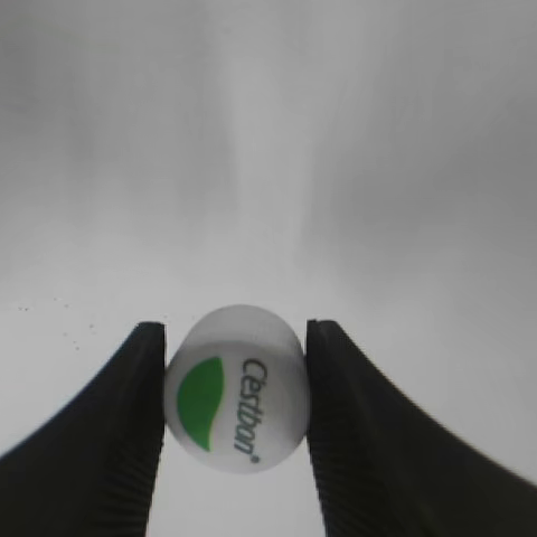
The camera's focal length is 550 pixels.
What's the range from the camera to the cap at (237,404)?
0.105 metres.
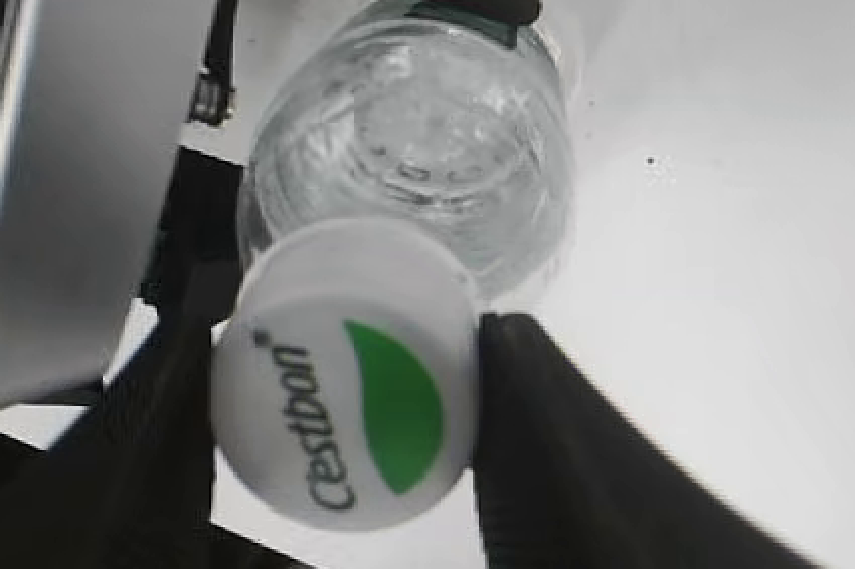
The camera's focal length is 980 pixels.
What's the range from the camera to the white cap at (345,407)?
0.106 metres.
